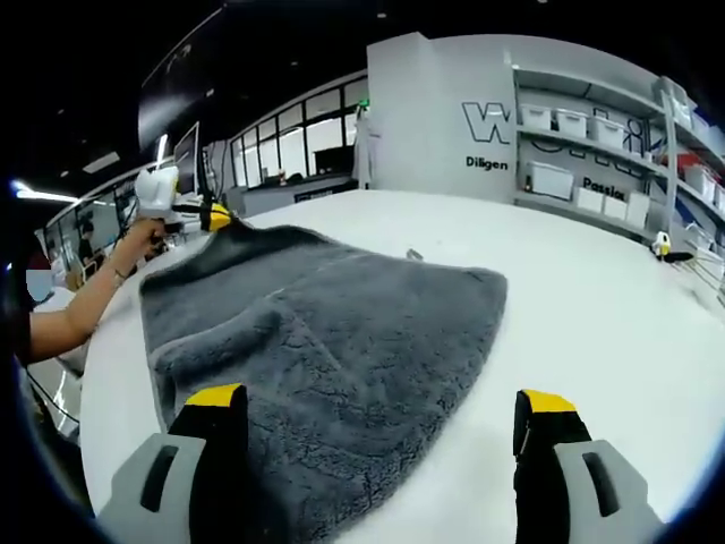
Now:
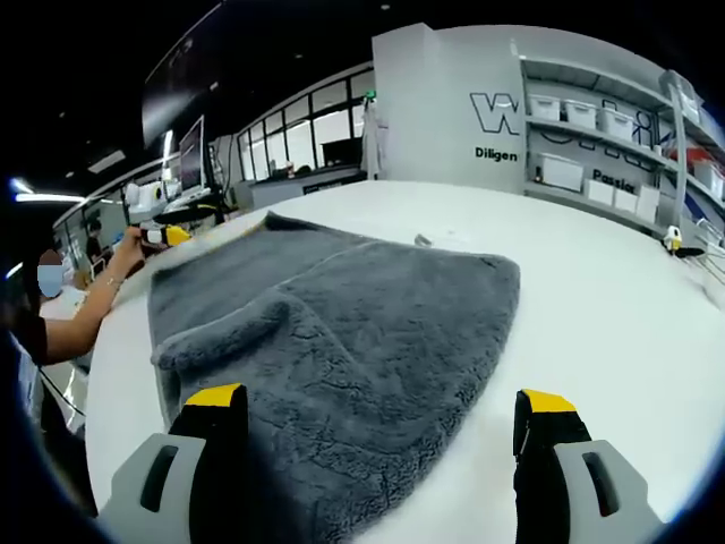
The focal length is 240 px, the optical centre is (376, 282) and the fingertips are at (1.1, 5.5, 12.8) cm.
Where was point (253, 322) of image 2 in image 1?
[246, 330]
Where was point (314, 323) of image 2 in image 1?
[304, 333]
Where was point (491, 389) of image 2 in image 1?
[472, 397]
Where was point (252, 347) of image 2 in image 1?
[244, 355]
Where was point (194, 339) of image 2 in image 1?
[189, 346]
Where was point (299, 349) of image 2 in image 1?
[290, 358]
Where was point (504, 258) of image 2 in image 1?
[491, 272]
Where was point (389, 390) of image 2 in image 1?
[373, 397]
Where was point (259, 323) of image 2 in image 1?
[252, 332]
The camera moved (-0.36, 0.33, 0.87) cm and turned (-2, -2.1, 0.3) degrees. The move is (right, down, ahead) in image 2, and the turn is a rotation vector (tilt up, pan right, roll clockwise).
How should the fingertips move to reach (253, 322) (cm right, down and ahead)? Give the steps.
Same point in image 1: (246, 330)
Lens distortion: too large to triangulate
Depth ≈ 17.0 cm
Right of the camera ≈ -9.7 cm
Down from the camera ≈ 3.2 cm
From the fingertips = (right, down, depth) − fingertips = (-9.7, 3.2, 17.0) − (1.1, 5.5, 12.8) = (-10.8, -2.3, 4.2) cm
Would closing now pinch that exact spot? no
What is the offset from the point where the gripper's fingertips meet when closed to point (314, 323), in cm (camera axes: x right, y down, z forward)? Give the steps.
Same point in image 1: (304, 333)
Lens distortion: small
With the camera's turn undone = (304, 333) rotated by (2, 2.1, -0.3) degrees = (314, 324)
Parallax in y = 324 − 323 = 1 px, too small to triangulate
Depth ≈ 17.8 cm
Right of the camera ≈ -4.7 cm
Down from the camera ≈ 3.2 cm
From the fingertips = (right, down, depth) − fingertips = (-4.7, 3.2, 17.8) − (1.1, 5.5, 12.8) = (-5.8, -2.3, 5.0) cm
Would closing now pinch that exact spot? no
